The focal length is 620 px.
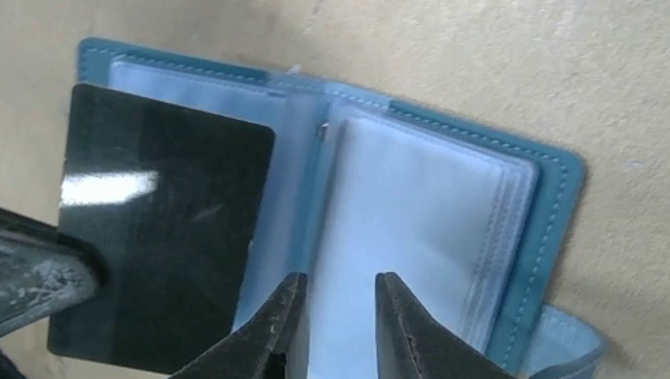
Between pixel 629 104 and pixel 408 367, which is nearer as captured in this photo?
pixel 408 367

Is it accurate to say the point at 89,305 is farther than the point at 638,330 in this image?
Yes

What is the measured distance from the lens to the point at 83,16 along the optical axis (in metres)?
0.270

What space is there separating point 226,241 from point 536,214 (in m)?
0.087

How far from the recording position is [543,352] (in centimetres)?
16.2

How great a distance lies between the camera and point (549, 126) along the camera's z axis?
6.12 inches

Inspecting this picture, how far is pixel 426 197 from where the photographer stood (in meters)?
0.171

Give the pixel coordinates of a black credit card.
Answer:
[161, 226]

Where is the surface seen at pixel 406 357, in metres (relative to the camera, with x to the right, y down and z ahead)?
(0.011, 0.025, 0.091)

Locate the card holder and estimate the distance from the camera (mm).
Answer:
[549,212], 155 mm

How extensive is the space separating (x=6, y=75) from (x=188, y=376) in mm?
292

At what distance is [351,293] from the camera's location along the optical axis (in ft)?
0.631

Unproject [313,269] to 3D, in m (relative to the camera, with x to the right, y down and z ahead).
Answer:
(-0.007, 0.026, 0.199)

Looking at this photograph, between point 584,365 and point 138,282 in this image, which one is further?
point 138,282

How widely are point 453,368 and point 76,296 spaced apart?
0.127 meters

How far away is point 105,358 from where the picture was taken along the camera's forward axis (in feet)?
0.611

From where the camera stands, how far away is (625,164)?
0.146 metres

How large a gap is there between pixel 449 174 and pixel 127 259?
95 millimetres

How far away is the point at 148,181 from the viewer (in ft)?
0.567
